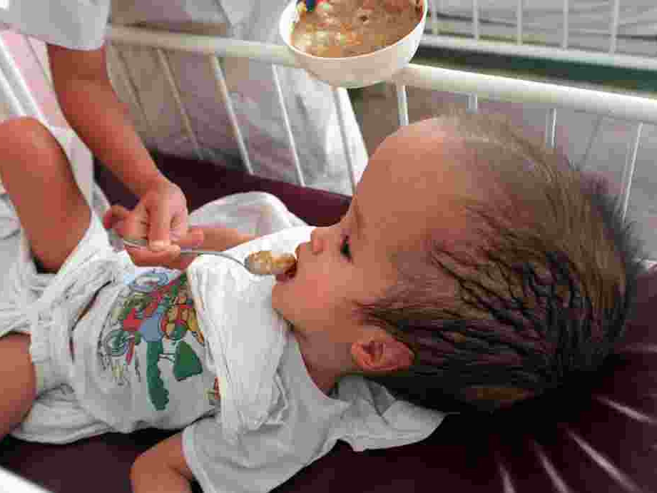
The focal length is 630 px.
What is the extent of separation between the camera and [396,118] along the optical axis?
6.24ft

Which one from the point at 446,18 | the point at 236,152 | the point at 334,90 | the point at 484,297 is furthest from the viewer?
the point at 446,18

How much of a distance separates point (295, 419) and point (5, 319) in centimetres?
46

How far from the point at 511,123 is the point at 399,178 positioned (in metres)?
0.15

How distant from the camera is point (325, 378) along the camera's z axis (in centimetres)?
82

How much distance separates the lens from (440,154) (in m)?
0.63

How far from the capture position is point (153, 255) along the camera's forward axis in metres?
0.86

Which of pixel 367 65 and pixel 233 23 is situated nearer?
pixel 367 65

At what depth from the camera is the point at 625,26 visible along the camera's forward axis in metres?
1.65

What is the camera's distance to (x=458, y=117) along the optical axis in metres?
0.68

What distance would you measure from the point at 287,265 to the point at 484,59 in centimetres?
137

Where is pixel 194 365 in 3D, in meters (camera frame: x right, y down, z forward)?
(-0.18, 0.16, 0.83)

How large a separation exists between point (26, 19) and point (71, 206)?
27cm

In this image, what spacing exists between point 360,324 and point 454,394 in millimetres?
139

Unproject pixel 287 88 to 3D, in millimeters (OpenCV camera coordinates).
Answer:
(-75, -290, 1163)

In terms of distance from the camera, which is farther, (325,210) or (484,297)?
(325,210)

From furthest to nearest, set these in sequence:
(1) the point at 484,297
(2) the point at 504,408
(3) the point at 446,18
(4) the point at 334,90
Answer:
(3) the point at 446,18 > (4) the point at 334,90 > (2) the point at 504,408 > (1) the point at 484,297

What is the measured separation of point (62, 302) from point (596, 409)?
0.74 m

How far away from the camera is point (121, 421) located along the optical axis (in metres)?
0.88

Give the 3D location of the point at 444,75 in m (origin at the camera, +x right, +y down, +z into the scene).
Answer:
(0.14, -0.21, 0.77)

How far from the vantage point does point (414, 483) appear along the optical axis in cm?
77

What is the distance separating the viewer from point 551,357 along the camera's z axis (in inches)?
26.1

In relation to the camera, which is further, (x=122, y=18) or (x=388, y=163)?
(x=122, y=18)
